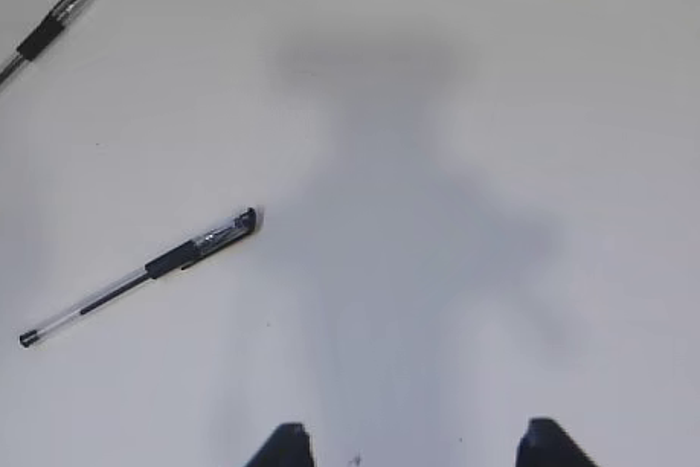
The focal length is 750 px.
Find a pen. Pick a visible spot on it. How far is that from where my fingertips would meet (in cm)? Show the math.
Where the fingertips would meet: at (408, 442), depth ≈ 12.1 cm
Pen: at (208, 244), depth ≈ 41.8 cm
Ahead = object depth - fingertip depth = 41.8 - 12.1 = 29.7 cm
Right of the fingertips ≈ -11.5 cm
Down from the fingertips ≈ -4.8 cm
Straight-line distance = √(ahead² + right² + down²) = √(29.7² + (-11.5)² + (-4.8)²) = 32.2 cm
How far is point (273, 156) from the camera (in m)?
0.428
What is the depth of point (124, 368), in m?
0.423
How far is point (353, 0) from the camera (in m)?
0.435
